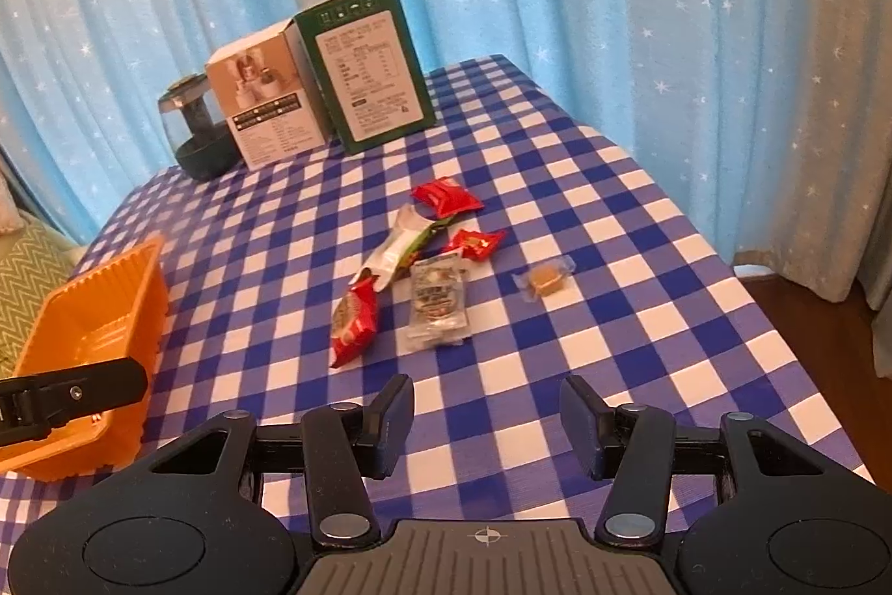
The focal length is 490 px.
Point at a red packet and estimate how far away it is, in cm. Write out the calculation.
Position in the image: (479, 245)
Edge pixels: (446, 245), (497, 246)
Apparent size = √((497 - 446)² + (246 - 245)²) = 51 px
Actual size ≈ 4.4 cm
Distance = focal length · actual size / apparent size = 490 · 4.4 / 51 = 42.3 cm
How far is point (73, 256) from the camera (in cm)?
109.3
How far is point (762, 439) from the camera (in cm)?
7.6
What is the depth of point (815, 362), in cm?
104.1
